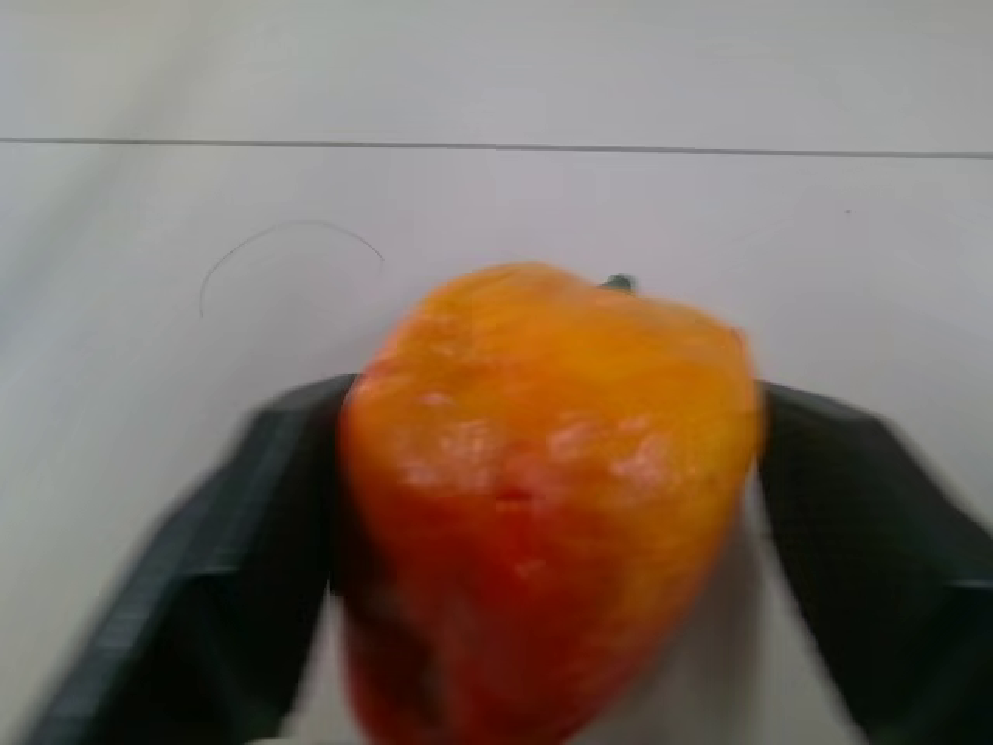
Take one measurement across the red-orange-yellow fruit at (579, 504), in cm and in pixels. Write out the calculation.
Real size ≈ 4.5 cm
Endpoints: (356, 504), (734, 504)
Apparent size = 734 - 356 = 378 px
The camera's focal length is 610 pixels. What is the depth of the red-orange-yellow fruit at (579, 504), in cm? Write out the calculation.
Depth = focal length × real size / apparent size = 610 × 4.5 / 378 = 7.3 cm
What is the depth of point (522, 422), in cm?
6.7
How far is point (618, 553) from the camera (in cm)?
6.4
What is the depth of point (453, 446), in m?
0.07
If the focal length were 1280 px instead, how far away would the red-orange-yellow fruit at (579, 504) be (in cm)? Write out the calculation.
Depth = focal length × real size / apparent size = 1280 × 4.5 / 378 = 15.2 cm
